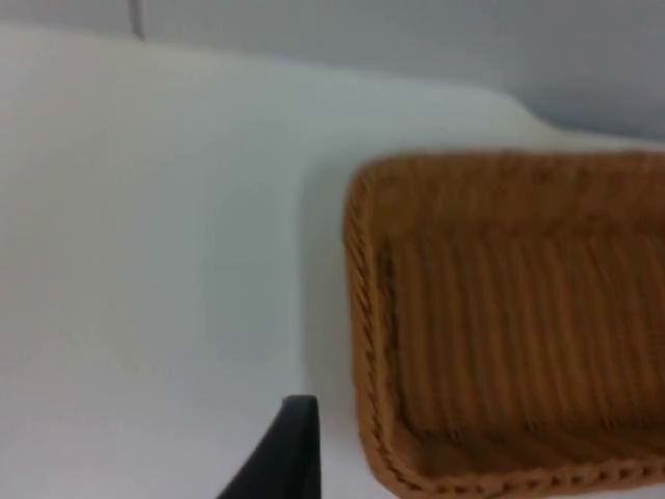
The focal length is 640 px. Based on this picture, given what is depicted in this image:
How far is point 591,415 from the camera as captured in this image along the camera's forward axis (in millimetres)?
387

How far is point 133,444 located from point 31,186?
6.46 inches

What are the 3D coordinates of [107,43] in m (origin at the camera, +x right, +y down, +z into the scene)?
(-0.153, -0.146, 0.431)

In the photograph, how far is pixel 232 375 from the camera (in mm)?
359

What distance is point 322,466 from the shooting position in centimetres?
35.0

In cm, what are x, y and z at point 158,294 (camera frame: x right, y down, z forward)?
(-10.3, 1.9, 36.8)

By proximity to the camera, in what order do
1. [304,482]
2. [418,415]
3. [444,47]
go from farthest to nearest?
1. [444,47]
2. [418,415]
3. [304,482]

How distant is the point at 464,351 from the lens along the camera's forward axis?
38.7 cm

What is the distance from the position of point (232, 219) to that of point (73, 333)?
0.11 m

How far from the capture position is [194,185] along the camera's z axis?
400mm

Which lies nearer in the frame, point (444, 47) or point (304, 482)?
point (304, 482)

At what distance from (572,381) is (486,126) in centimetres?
18.9

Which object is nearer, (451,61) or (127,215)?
(127,215)

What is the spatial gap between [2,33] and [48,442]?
0.27 meters

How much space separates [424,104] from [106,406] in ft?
0.96

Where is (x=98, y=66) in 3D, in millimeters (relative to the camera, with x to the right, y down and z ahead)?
(-156, -128, 422)

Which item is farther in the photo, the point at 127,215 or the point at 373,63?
the point at 373,63

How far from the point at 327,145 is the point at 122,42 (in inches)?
6.09

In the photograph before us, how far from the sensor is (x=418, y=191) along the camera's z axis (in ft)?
1.27

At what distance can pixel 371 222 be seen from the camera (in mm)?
376

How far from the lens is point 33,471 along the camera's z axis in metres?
0.32

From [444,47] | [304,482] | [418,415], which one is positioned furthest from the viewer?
[444,47]

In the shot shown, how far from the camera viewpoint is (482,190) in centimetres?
39.6
